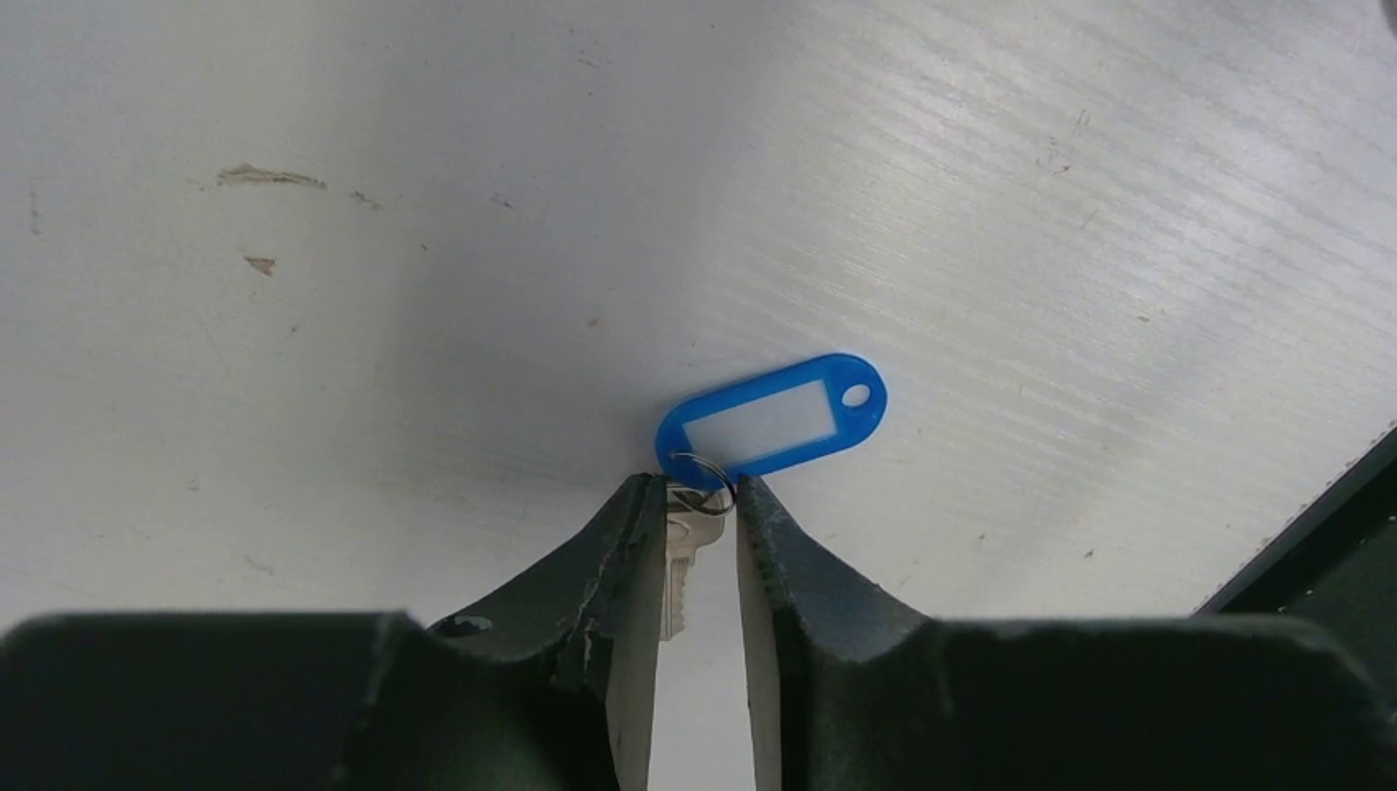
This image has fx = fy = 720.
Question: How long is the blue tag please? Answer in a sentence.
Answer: It comes to about 0.05 m.

